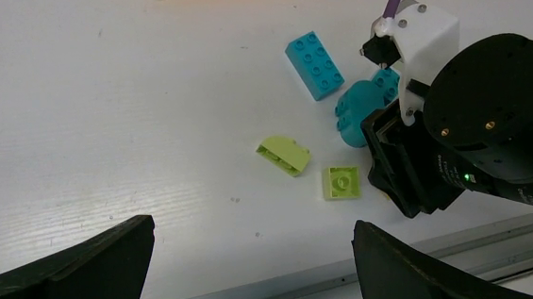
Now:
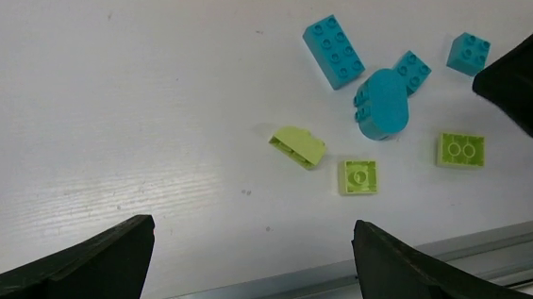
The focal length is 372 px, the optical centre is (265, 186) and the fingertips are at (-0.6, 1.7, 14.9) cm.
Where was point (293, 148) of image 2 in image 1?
[279, 156]
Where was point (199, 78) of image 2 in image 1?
[187, 92]
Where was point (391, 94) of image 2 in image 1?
[369, 104]
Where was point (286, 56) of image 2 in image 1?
[270, 70]
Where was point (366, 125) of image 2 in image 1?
[347, 134]
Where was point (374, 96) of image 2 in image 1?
[354, 106]
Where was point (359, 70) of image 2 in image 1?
[339, 82]
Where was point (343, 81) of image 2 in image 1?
[325, 92]
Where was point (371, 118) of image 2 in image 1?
[351, 126]
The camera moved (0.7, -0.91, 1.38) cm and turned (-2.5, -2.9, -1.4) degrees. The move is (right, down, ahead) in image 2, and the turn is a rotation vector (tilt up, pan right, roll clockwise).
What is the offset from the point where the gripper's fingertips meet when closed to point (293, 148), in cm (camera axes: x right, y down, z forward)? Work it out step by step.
In image 1: (279, 156)
Lens distortion: small
Corrected for the turn = (279, 156) rotated by (2.5, 2.9, 1.4) degrees = (299, 140)
Shift in y = 140 - 148 = -8 px, too small to triangulate
Estimated depth ≈ 33.1 cm
Right of the camera = (x - centre x) × depth / focal length = (293 - 265) × 33.1 / 372 = 2.5 cm
Down from the camera = (y - centre y) × depth / focal length = (148 - 186) × 33.1 / 372 = -3.4 cm
From the fingertips = (right, down, depth) - fingertips = (2.5, -3.4, 33.1) - (-0.6, 1.7, 14.9) = (3.1, -5.1, 18.2) cm
Between the fingers? no
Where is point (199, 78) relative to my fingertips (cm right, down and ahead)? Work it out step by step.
In image 1: (187, 92)
Lens distortion: small
Corrected for the turn = (187, 92) rotated by (2.5, 2.9, 1.4) degrees = (208, 74)
Shift in x = 208 - 199 = 9 px, too small to triangulate
Estimated depth ≈ 35.5 cm
Right of the camera = (x - centre x) × depth / focal length = (199 - 265) × 35.5 / 372 = -6.3 cm
Down from the camera = (y - centre y) × depth / focal length = (78 - 186) × 35.5 / 372 = -10.3 cm
From the fingertips = (right, down, depth) - fingertips = (-6.3, -10.3, 35.5) - (-0.6, 1.7, 14.9) = (-5.7, -12.0, 20.6) cm
Between the fingers? no
